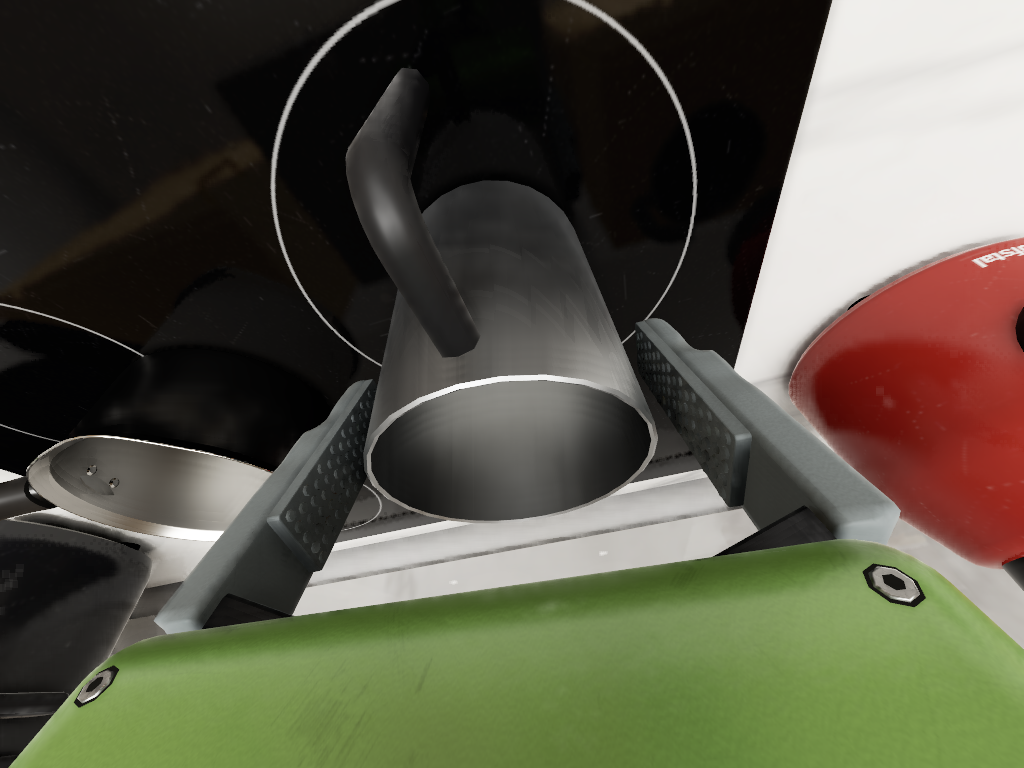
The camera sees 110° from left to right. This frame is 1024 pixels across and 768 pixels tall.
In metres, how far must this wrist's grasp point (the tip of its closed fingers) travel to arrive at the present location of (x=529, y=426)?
0.042

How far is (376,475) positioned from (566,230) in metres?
0.121

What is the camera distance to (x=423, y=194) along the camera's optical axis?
164mm

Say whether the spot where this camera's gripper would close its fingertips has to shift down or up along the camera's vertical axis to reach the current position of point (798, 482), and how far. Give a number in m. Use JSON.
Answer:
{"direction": "down", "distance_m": 0.021}

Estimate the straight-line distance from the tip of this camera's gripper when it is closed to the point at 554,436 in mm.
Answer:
43

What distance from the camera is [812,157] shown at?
171 mm

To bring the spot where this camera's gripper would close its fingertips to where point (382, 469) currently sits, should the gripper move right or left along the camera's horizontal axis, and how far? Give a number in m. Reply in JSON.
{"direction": "left", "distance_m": 0.041}

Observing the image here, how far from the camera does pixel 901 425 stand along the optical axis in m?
0.207

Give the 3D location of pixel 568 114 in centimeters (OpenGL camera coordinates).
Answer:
(2.3, 10.9, -14.5)

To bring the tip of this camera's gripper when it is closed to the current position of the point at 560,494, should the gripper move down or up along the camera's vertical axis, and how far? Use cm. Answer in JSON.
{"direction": "down", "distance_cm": 5.0}

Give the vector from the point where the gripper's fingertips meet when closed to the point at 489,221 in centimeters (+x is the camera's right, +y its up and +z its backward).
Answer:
(-0.6, 5.6, 1.4)

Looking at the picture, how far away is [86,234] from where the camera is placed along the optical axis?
0.539 ft

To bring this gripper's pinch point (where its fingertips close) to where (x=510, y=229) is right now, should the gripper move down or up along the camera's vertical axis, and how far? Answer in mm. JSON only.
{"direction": "up", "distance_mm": 52}

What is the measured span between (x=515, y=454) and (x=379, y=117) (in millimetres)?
134

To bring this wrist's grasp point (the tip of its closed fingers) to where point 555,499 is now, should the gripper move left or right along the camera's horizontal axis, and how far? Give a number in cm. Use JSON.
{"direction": "right", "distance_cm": 2.1}

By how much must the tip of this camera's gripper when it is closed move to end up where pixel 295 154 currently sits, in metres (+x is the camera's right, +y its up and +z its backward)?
(-0.086, 0.091, -0.002)

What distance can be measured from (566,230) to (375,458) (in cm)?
11.7

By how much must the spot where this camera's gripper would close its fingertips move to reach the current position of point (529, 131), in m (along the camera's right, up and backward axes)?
(0.010, 0.101, -0.003)

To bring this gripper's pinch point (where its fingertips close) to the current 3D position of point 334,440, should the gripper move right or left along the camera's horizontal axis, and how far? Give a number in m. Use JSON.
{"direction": "left", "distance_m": 0.053}

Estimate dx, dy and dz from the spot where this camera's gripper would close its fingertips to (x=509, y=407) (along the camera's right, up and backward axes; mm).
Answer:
(1, -16, -42)
